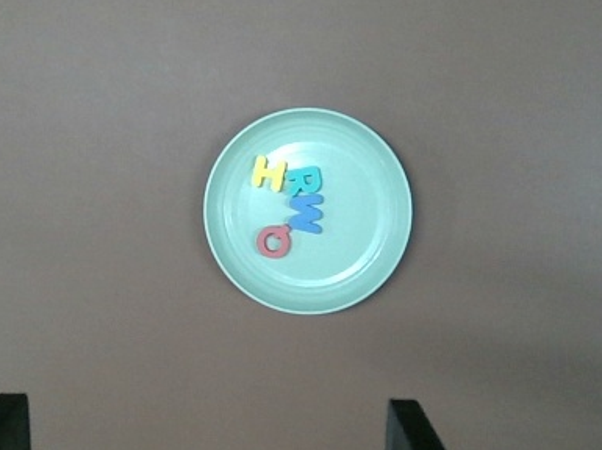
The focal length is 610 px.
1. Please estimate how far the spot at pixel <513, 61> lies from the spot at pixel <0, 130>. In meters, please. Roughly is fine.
0.53 m
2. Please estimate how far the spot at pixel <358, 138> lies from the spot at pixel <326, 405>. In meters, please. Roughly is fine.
0.27 m
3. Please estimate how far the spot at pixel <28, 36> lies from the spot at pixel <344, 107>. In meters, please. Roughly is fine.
0.34 m
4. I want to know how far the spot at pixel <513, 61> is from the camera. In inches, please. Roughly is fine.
23 in
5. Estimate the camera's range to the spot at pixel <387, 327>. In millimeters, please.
616 mm
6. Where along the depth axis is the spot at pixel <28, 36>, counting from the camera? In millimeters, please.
615 mm
